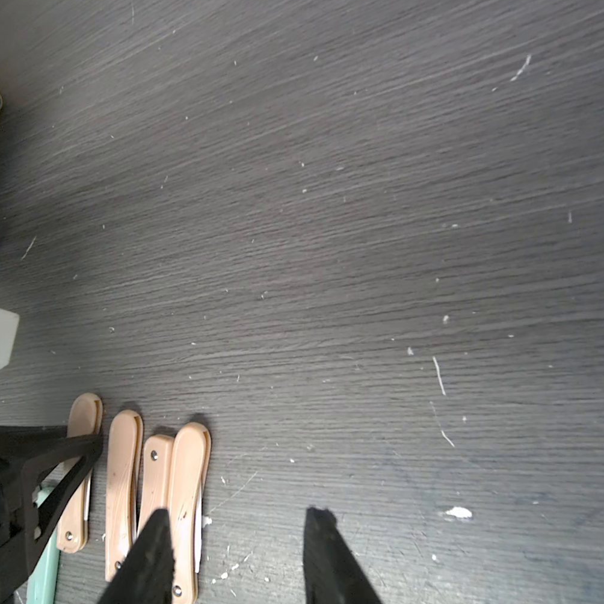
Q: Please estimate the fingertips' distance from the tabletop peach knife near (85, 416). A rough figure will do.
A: 22 centimeters
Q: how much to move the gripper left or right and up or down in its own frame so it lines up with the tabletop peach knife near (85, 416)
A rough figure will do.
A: left by 12 centimeters and down by 11 centimeters
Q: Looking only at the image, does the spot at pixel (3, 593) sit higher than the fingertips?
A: no
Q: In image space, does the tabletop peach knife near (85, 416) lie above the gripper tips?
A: yes
